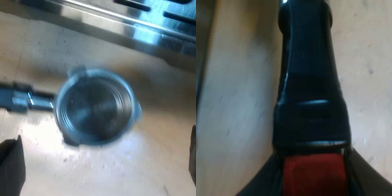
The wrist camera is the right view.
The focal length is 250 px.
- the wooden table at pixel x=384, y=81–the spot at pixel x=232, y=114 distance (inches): 5.8
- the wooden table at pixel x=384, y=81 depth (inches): 9.4
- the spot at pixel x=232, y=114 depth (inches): 8.9
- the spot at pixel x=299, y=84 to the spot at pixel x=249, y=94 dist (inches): 5.7
